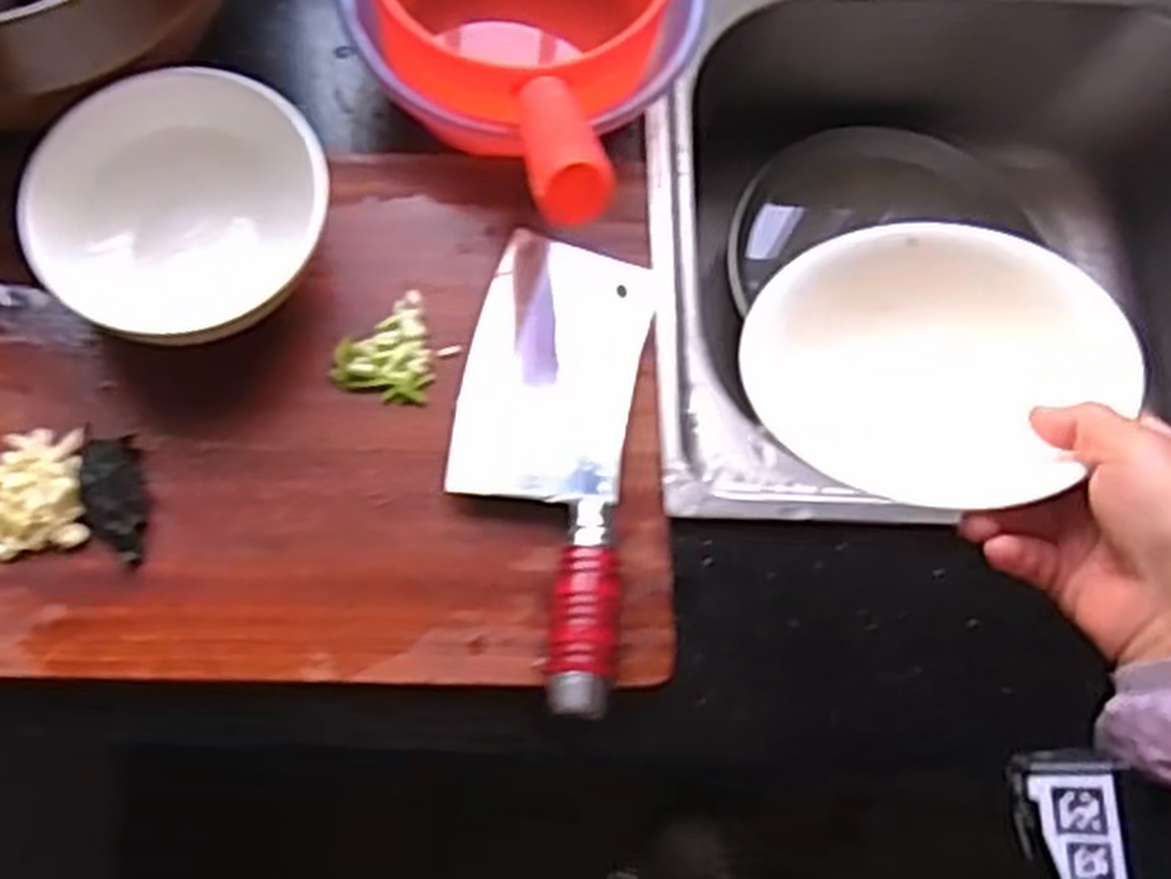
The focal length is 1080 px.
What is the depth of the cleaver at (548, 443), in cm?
56.2
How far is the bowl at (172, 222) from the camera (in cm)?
56.7
